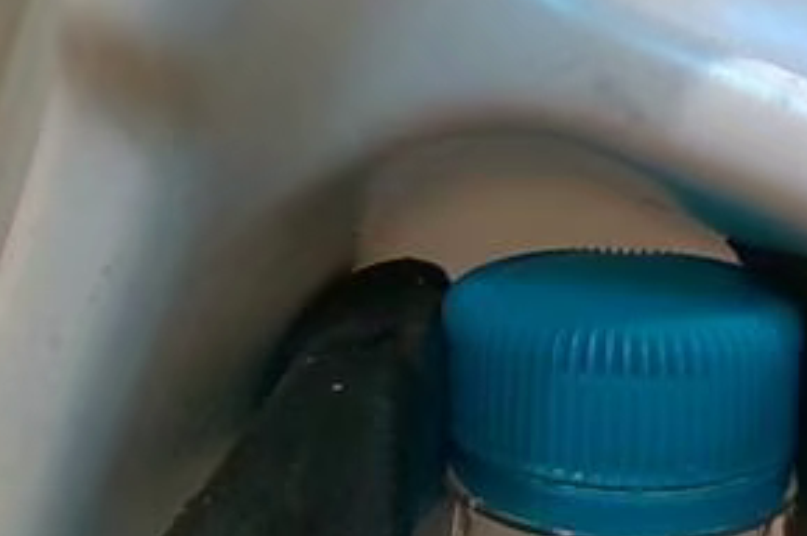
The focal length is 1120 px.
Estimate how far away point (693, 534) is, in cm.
8.1
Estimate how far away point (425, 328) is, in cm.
8.5
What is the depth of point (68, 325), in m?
0.07
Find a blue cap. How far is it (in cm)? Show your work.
Location: (621, 389)
Edge pixels: (450, 388), (795, 406)
Apparent size = √((795 − 450)² + (406 − 388)²) = 345 px
True size ≈ 2.6 cm
Distance = focal length × true size / apparent size = 1120 × 2.6 / 345 = 8.4 cm
